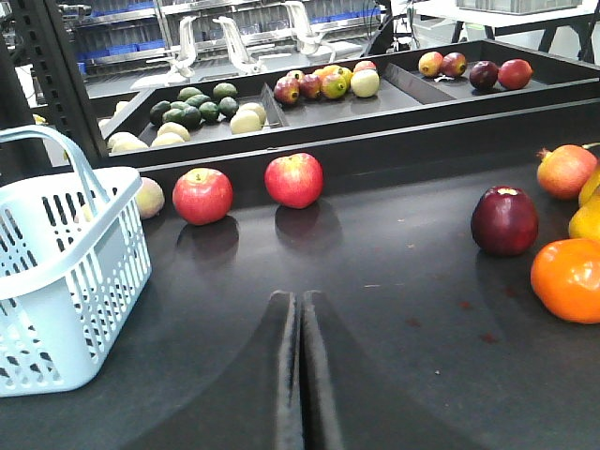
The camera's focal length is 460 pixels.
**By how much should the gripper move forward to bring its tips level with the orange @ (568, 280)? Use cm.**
28.9 centimetres more.

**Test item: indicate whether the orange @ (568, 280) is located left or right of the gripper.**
Right, that's it.

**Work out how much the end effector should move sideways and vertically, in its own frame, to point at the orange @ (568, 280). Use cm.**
It's 26.4 centimetres to the right and 15.2 centimetres down in the gripper's frame.

